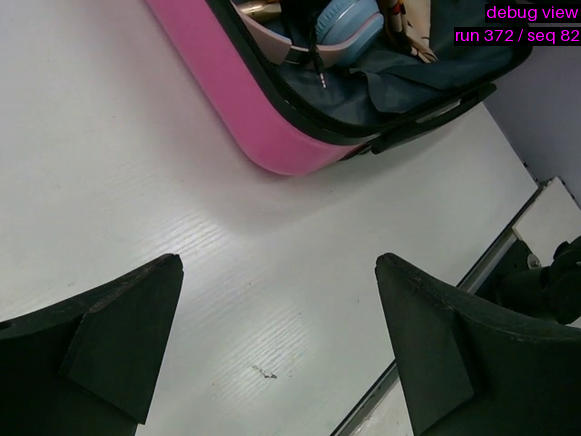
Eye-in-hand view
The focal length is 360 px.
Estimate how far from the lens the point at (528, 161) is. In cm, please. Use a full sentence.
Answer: Measured from the camera, the point at (528, 161) is 61.0 cm away.
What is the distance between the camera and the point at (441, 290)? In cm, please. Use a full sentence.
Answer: The range from the camera to the point at (441, 290) is 10.2 cm.
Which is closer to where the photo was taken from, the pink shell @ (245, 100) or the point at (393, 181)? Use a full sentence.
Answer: Comparing the pink shell @ (245, 100) with the point at (393, 181), the nearer to the camera is the pink shell @ (245, 100).
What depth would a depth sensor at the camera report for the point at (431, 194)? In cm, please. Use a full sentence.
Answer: The distance from the camera to the point at (431, 194) is 45.3 cm.
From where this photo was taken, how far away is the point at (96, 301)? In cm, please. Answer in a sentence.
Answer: The camera's distance to the point at (96, 301) comes out to 9.4 cm.
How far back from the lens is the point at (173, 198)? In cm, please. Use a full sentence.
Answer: The distance between the lens and the point at (173, 198) is 29.9 cm.
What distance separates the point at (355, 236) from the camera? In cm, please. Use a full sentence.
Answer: From the lens, the point at (355, 236) is about 37.4 cm away.
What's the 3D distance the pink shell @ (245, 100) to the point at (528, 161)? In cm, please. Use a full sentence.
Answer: The segment joining the pink shell @ (245, 100) and the point at (528, 161) has a length of 55.9 cm.
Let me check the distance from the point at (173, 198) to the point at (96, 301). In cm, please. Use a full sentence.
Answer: The point at (96, 301) lies at a distance from the point at (173, 198) of about 21.5 cm.
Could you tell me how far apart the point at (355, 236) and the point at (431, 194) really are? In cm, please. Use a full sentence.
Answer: As the crow flies, the point at (355, 236) to the point at (431, 194) is 14.6 cm.
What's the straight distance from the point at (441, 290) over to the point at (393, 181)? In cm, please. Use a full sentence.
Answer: The actual distance between the point at (441, 290) and the point at (393, 181) is close to 34.3 cm.
